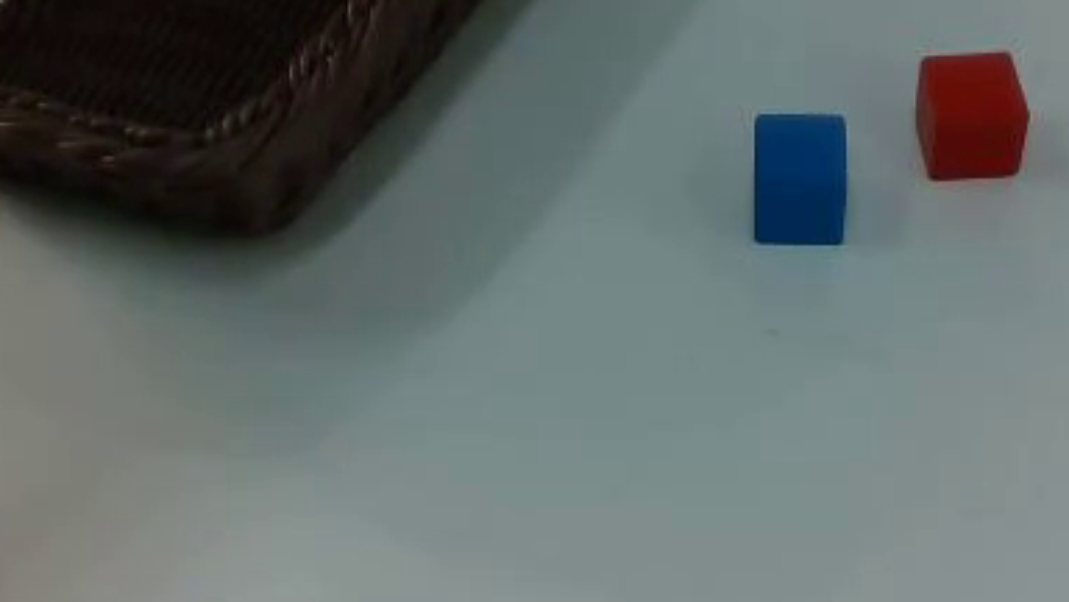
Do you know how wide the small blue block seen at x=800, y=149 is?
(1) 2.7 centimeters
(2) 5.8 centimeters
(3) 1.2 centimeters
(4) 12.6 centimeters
1
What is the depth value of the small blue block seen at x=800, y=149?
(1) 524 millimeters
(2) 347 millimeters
1
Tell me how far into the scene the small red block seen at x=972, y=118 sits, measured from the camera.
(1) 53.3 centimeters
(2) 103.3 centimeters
1
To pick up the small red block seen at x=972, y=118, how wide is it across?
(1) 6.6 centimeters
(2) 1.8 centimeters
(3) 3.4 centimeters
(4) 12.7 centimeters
3
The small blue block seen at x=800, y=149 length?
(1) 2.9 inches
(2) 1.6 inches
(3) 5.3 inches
2
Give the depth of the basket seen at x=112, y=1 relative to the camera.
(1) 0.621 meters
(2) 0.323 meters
1
